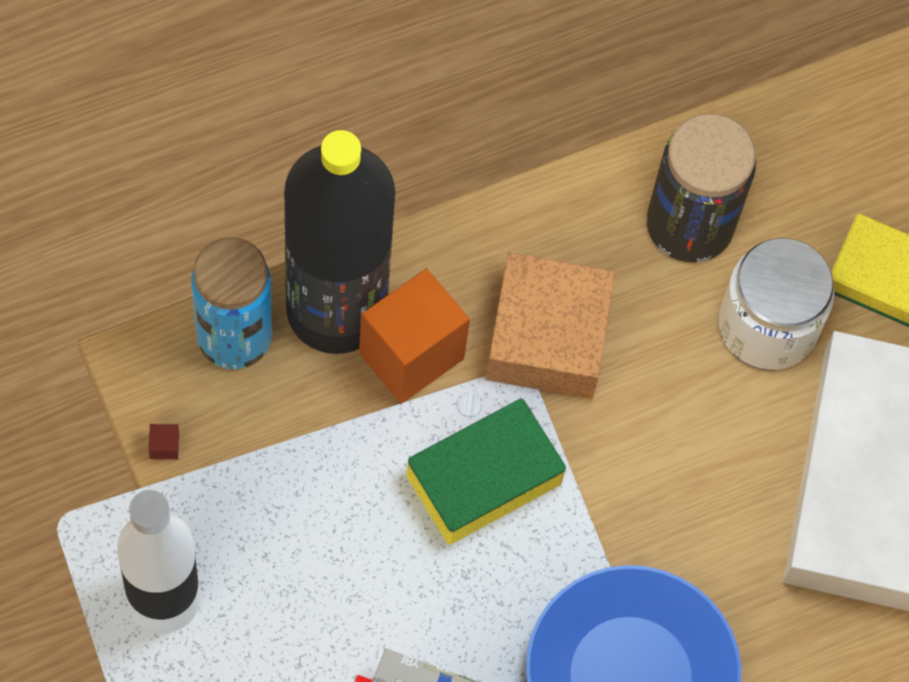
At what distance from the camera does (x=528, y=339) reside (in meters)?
2.31

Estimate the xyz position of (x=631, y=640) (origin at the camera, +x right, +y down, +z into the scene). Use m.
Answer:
(0.147, 0.249, 2.259)

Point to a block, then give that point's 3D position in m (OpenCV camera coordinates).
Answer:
[414, 336], at (-0.034, -0.004, 2.259)

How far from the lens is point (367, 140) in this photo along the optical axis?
124.39 inches

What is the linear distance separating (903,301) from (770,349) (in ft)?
0.45

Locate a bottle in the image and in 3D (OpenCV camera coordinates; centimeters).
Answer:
[336,241], at (-9.2, -7.8, 213.4)

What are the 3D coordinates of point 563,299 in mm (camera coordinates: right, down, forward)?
(93, -35, 2322)

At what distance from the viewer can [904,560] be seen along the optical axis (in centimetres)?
225.7

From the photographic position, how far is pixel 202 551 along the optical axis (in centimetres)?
227.4

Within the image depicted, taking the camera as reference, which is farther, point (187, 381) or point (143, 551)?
point (187, 381)

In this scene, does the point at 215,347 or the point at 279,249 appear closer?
the point at 215,347

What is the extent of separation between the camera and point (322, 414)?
2.33m

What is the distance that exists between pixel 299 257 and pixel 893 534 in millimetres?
545

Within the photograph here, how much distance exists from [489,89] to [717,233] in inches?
35.12

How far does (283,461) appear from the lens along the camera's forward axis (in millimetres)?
2308

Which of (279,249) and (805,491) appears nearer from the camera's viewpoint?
(805,491)

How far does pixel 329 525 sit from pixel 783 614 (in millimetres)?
388

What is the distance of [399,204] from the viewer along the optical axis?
10.270ft

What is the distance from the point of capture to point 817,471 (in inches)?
89.89
